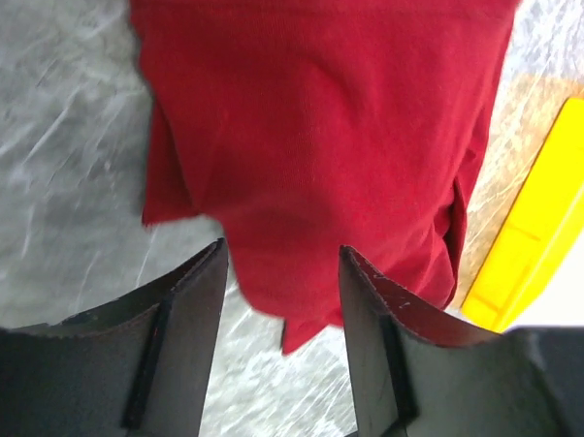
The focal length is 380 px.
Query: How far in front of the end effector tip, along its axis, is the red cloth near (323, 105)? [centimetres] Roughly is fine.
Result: 3 centimetres
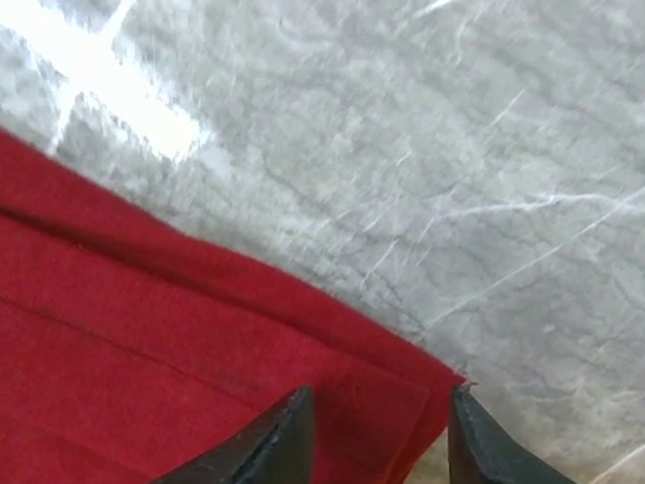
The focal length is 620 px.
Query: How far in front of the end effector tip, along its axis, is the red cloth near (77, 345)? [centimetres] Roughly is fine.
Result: 1 centimetre
